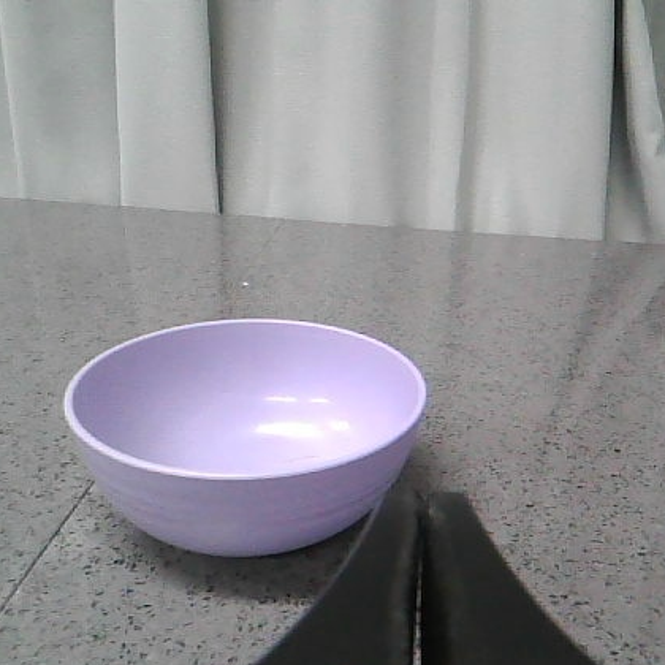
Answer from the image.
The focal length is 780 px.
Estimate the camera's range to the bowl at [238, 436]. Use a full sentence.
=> The range from the camera to the bowl at [238, 436] is 343mm.
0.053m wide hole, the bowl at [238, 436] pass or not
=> no
